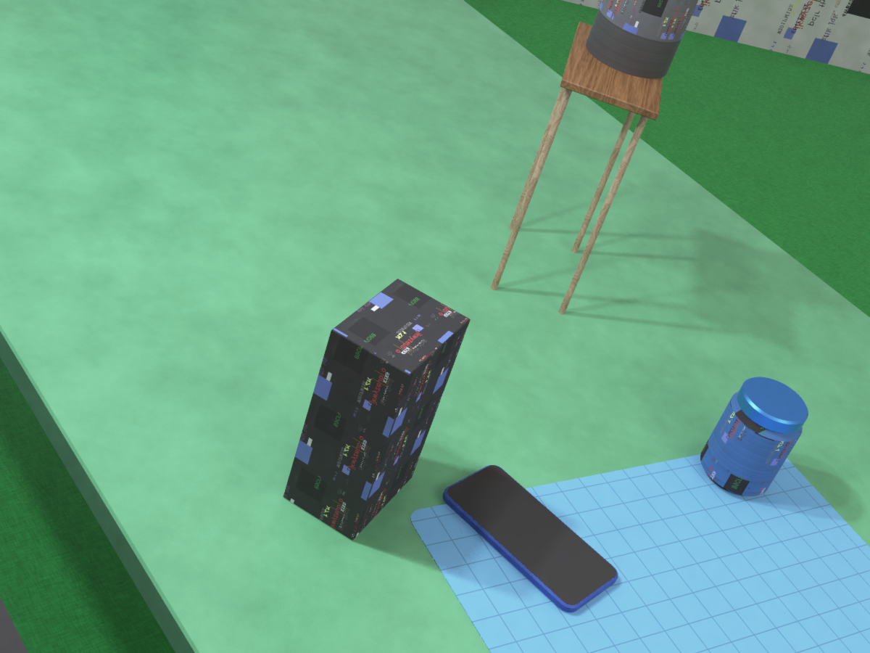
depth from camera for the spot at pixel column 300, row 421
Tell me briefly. The distance between the lens and the spot at pixel column 300, row 421 is 1031 mm.
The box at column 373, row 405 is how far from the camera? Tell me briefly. Looking through the camera, the box at column 373, row 405 is about 867 mm away.
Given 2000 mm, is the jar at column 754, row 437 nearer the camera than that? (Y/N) Y.
